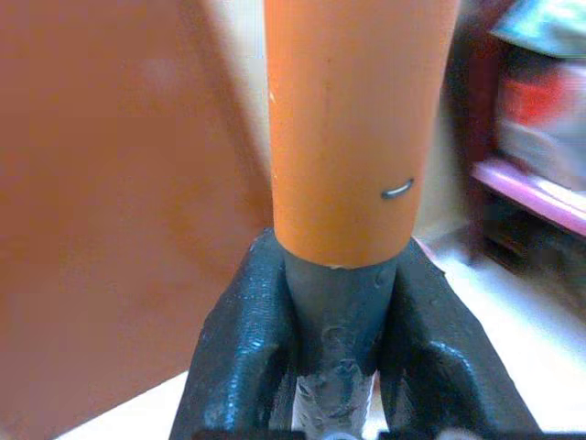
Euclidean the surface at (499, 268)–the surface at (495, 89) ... 0.477 m
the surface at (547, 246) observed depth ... 0.861 m
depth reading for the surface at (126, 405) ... 0.979 m
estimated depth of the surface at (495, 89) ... 0.784 m
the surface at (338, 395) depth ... 0.079 m
